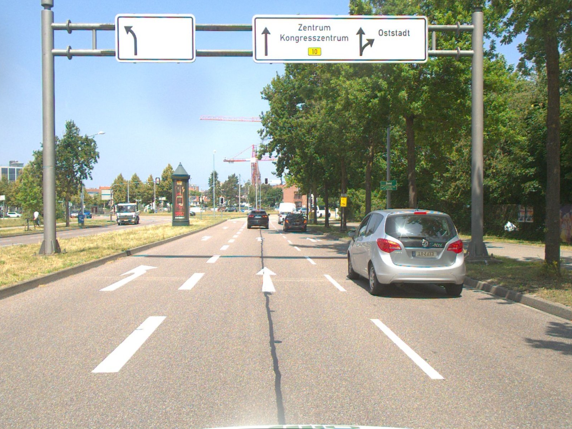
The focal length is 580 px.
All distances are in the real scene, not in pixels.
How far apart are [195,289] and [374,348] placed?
553cm

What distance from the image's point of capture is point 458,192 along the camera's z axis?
35921 mm

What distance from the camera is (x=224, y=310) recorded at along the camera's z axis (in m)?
8.85

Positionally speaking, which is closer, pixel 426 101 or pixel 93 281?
pixel 93 281

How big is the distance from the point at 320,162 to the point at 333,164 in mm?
2550

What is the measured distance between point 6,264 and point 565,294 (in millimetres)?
12556

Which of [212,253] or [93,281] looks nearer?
[93,281]

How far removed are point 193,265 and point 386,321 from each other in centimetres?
913

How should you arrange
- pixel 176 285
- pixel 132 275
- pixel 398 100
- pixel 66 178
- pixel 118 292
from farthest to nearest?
pixel 66 178, pixel 398 100, pixel 132 275, pixel 176 285, pixel 118 292

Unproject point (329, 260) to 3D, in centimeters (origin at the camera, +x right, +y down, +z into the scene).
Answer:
(137, 139, 1839)

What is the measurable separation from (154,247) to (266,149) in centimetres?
2192

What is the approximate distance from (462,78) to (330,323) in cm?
1356

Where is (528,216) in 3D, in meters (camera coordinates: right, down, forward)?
(12.46, 0.08, 29.68)

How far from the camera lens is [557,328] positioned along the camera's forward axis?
7.90m

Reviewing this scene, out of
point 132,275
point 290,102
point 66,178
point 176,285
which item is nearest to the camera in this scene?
point 176,285

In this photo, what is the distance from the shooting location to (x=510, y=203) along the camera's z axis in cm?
3150

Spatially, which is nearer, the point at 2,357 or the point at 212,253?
the point at 2,357

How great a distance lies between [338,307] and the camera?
9.26 m

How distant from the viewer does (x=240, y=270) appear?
1482 cm

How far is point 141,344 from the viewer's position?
660cm

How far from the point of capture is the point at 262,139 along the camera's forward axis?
39.8 meters

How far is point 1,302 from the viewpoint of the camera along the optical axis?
30.8ft

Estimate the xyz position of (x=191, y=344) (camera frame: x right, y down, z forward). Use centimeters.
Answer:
(-110, 143, 666)
